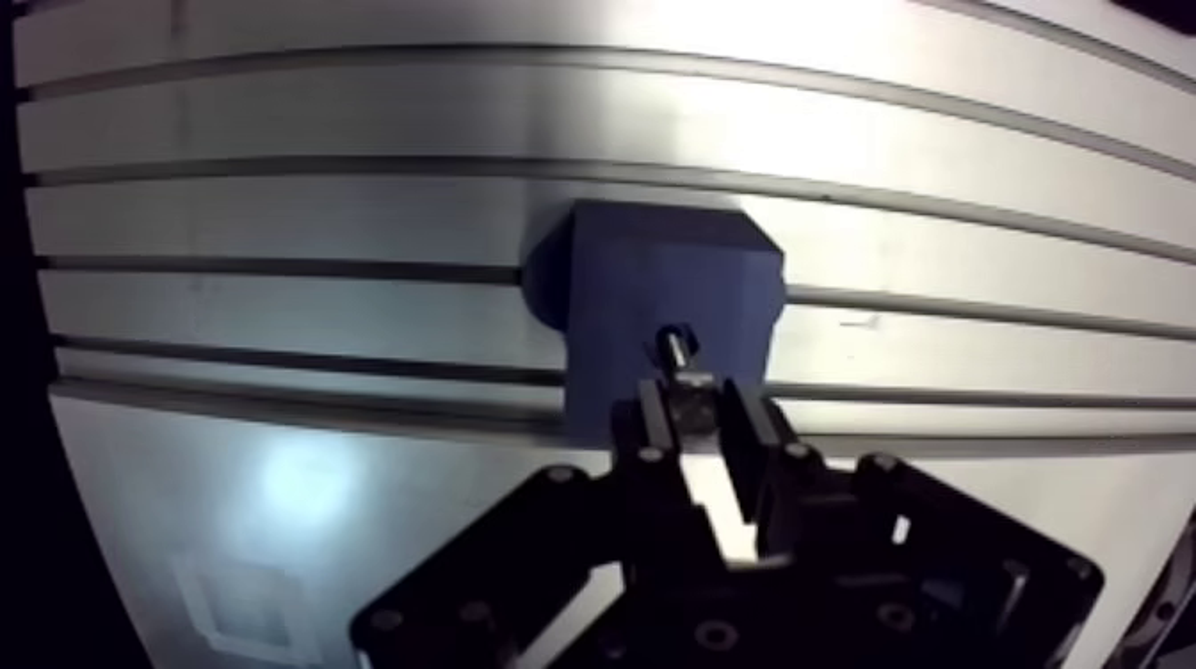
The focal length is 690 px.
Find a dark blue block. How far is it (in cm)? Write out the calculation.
Pixel: (675, 265)
Opposite edges: (566, 321), (772, 332)
Size in pixels = √((772 - 566)² + (332 - 321)²) = 206 px
Actual size ≈ 7.5 cm
Depth = focal length × actual size / size in pixels = 690 × 7.5 / 206 = 25.1 cm
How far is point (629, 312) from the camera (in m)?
0.240
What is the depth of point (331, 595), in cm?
37.8
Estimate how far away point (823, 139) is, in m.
0.279
